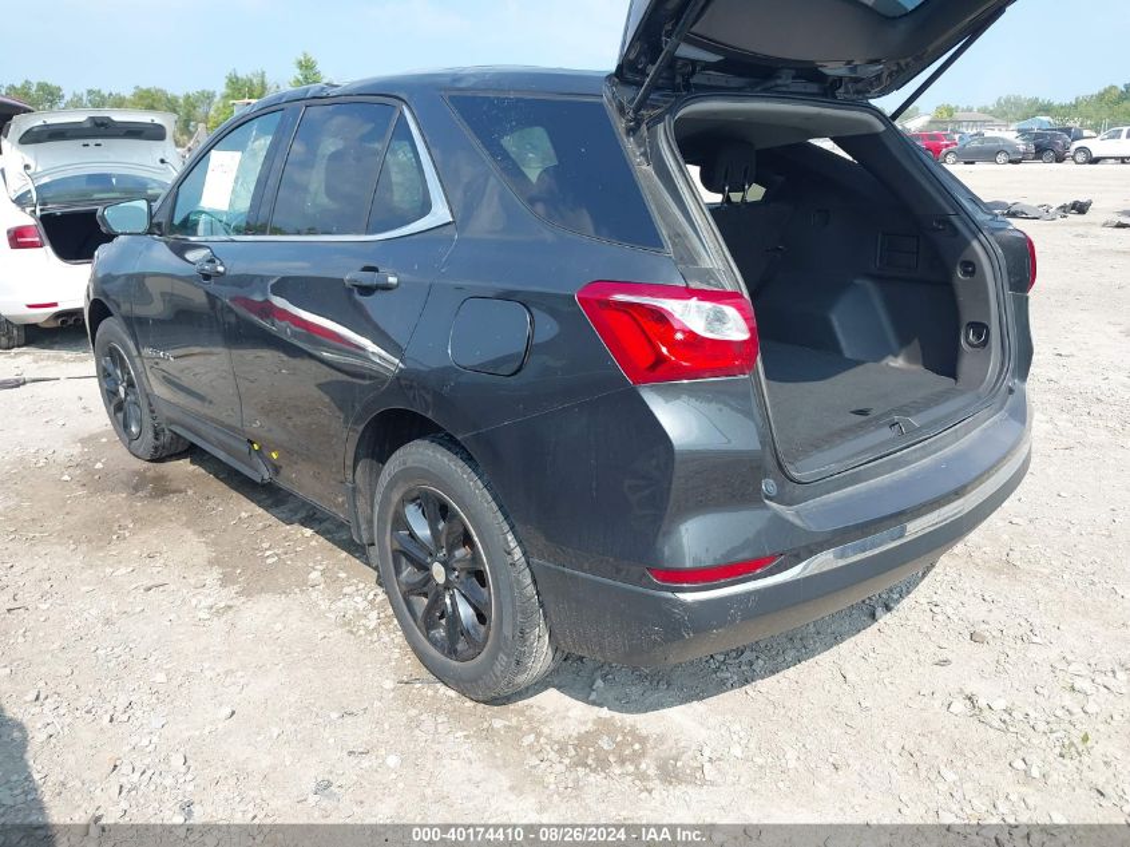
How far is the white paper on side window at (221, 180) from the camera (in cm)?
381.1
